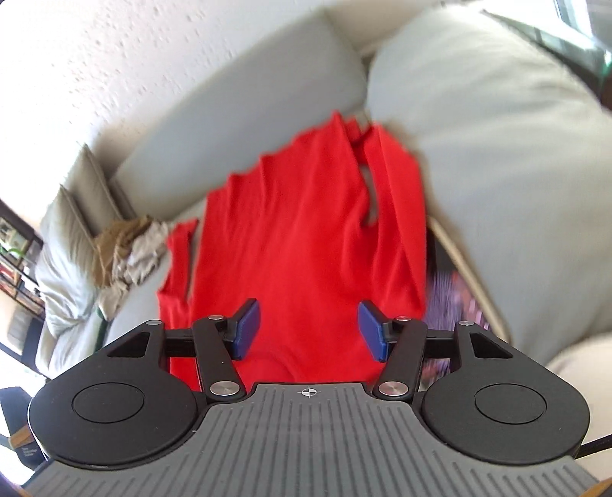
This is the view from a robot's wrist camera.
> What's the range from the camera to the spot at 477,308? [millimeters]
about 193 millimeters
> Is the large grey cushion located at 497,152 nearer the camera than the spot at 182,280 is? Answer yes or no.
yes
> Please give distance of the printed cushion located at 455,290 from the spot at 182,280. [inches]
about 19.6 inches
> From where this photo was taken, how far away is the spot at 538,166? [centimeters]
about 17.4 centimeters
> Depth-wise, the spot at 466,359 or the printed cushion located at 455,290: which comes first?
the spot at 466,359
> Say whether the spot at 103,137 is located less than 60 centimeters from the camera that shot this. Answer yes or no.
no
